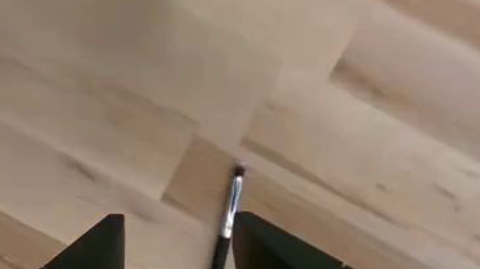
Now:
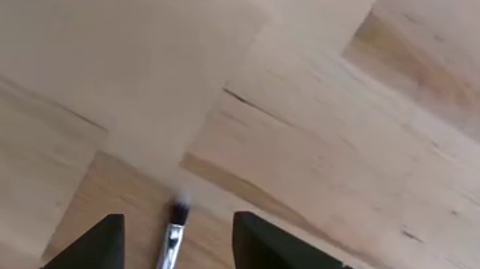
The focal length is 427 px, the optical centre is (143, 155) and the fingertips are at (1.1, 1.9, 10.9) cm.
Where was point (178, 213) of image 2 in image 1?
[239, 171]
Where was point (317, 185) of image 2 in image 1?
[320, 156]
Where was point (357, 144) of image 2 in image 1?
[342, 131]
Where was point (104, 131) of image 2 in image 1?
[198, 126]
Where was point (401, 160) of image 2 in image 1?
[371, 141]
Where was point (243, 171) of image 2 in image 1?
[276, 147]
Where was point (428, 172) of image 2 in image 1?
[388, 147]
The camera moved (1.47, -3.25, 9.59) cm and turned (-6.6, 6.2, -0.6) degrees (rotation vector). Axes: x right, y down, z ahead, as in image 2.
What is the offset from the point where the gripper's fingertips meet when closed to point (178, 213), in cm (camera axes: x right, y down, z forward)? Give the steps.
In image 1: (239, 171)
Lens distortion: small
Corrected for the turn = (239, 171) rotated by (6.6, -6.2, 0.6) degrees = (192, 123)
Shift in y = 123 - 213 = -90 px
Pixels from centre = 123 - 155 = -32 px
Depth = (focal length · move down - pixels from centre · move ahead) / shift = (427 · (-3.25) - (-32) · 9.59) / (-90) = (-1387.75 - (-306.88)) / (-90) = -1080.87 / (-90) = 12.0 cm
Right of the camera = (x - centre x) · depth / focal length = (178 - 143) · 12.0 / 427 = 1.0 cm
Down from the camera = (y - centre y) · depth / focal length = (213 - 155) · 12.0 / 427 = 1.6 cm
From the fingertips = (right, down, depth) - fingertips = (1.0, 1.6, 12.0) - (1.1, 1.9, 10.9) = (-0.1, -0.3, 1.1) cm
Between the fingers? maybe
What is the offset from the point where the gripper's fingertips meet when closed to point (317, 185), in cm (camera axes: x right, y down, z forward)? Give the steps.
In image 1: (320, 156)
Lens distortion: small
Corrected for the turn = (320, 156) rotated by (6.6, -6.2, 0.6) degrees = (269, 109)
Shift in y = 109 - 185 = -76 px
Pixels from centre = 109 - 155 = -46 px
Depth = (focal length · move down - pixels from centre · move ahead) / shift = (427 · (-3.25) - (-46) · 9.59) / (-76) = (-1387.75 - (-441.14)) / (-76) = -946.61 / (-76) = 12.5 cm
Right of the camera = (x - centre x) · depth / focal length = (317 - 143) · 12.5 / 427 = 5.1 cm
Down from the camera = (y - centre y) · depth / focal length = (185 - 155) · 12.5 / 427 = 0.9 cm
From the fingertips = (right, down, depth) - fingertips = (5.1, 0.9, 12.5) - (1.1, 1.9, 10.9) = (4.0, -1.0, 1.6) cm
Between the fingers? no
